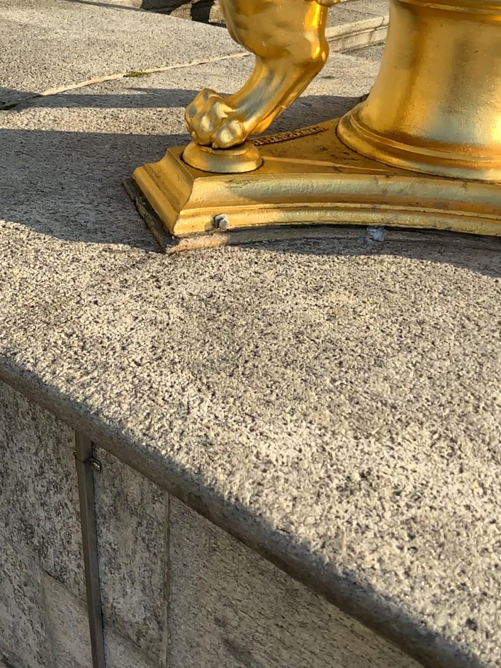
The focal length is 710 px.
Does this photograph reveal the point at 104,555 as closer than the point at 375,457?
No

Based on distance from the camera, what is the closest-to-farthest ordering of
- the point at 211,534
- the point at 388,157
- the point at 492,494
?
1. the point at 492,494
2. the point at 211,534
3. the point at 388,157

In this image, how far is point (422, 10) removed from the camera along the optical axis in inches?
35.7

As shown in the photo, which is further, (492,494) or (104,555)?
(104,555)

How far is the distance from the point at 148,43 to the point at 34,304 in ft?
3.98

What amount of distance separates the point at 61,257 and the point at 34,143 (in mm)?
384

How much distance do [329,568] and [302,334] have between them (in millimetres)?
276

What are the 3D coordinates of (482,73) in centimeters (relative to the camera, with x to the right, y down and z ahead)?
(30, -34, 91)

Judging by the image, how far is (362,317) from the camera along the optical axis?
2.53 feet

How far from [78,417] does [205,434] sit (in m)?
0.12

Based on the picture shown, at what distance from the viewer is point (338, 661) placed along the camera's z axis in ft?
2.49

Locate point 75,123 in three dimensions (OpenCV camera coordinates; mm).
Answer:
(-304, -364, 1211)

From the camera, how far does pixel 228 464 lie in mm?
583

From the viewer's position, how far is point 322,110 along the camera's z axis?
4.72 ft

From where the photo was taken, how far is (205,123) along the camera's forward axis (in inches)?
35.3

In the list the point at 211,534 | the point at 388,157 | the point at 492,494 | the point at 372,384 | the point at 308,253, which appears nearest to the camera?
the point at 492,494

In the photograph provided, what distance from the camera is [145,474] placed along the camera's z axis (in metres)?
0.60

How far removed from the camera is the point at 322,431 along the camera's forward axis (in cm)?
62

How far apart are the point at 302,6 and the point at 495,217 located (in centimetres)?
36

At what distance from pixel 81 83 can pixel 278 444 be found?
1065 millimetres

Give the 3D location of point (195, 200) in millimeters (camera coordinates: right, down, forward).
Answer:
(-69, -167, 882)

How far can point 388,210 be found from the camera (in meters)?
0.93

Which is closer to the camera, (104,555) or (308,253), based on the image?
(308,253)
